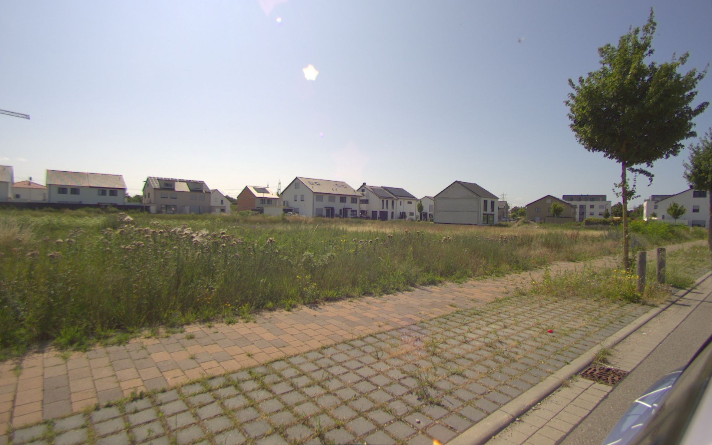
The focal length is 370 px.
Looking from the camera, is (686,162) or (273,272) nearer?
(273,272)

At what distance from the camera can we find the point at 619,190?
8.58 m

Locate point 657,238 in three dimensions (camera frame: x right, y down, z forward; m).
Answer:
(18.66, 1.17, 22.42)

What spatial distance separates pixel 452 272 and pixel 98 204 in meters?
85.1

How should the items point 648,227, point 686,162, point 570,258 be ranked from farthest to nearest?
point 648,227
point 686,162
point 570,258

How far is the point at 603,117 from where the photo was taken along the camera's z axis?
8.42m

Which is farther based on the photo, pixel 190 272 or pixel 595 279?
pixel 595 279

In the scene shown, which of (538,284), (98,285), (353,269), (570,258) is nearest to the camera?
(98,285)

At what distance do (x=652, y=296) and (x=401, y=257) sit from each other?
15.9 feet

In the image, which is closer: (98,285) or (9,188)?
(98,285)

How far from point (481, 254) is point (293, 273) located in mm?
5739

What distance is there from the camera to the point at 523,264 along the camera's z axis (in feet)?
33.4

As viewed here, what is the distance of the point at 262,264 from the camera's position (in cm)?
601

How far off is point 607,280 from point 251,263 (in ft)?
24.7

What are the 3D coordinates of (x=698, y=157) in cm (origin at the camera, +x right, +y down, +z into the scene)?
(1819, -308, 1926)

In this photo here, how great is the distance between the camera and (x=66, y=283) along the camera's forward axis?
4.32 m

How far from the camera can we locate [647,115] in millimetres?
7921

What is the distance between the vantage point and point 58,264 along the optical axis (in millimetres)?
4165

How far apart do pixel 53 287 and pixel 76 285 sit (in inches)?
11.3

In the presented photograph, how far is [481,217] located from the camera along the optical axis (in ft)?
257

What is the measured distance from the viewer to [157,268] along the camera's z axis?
523cm

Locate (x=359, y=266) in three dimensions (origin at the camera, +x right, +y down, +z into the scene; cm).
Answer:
(17, 90, 706)

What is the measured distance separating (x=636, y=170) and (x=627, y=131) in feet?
2.87
